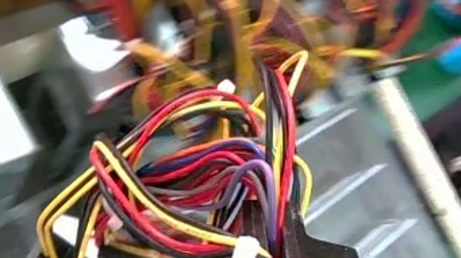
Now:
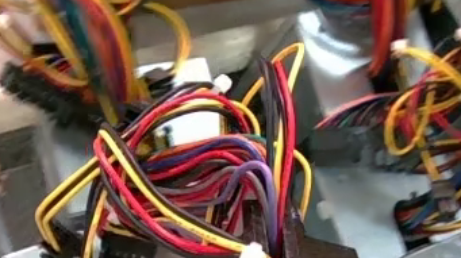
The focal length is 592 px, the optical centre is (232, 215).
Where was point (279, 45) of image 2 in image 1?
[59, 51]
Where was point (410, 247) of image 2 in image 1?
hidden
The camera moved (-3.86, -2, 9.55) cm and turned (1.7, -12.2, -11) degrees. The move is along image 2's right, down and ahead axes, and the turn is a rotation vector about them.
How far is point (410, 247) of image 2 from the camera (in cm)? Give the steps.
In image 1: hidden, so can't triangulate
Estimated depth ≈ 33.3 cm
